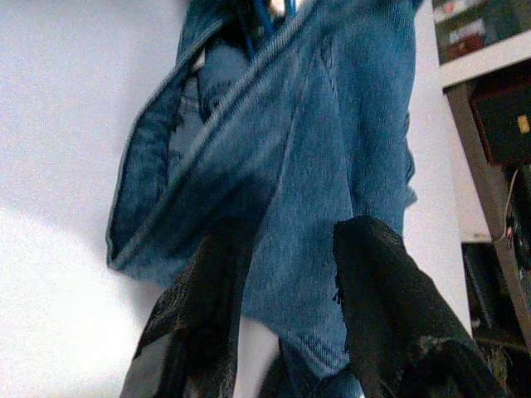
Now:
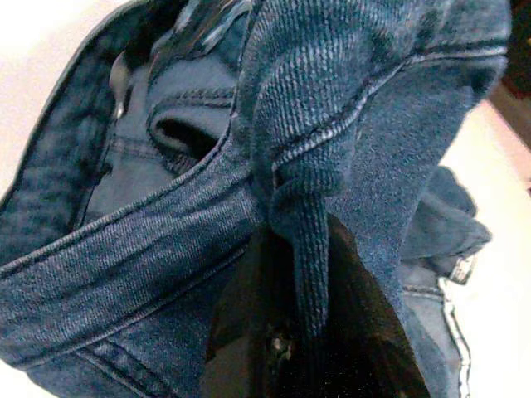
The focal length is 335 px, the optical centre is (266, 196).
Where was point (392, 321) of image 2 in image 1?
on the gripper
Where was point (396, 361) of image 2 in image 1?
on the gripper
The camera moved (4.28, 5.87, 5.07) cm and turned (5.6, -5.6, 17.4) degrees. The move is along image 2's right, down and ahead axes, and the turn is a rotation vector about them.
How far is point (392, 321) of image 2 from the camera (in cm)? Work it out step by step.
Match in image 1: it moves with the camera, so can't triangulate
Depth ≈ 6.1 cm
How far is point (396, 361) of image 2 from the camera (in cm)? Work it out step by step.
Match in image 1: it moves with the camera, so can't triangulate
Depth ≈ 5.5 cm
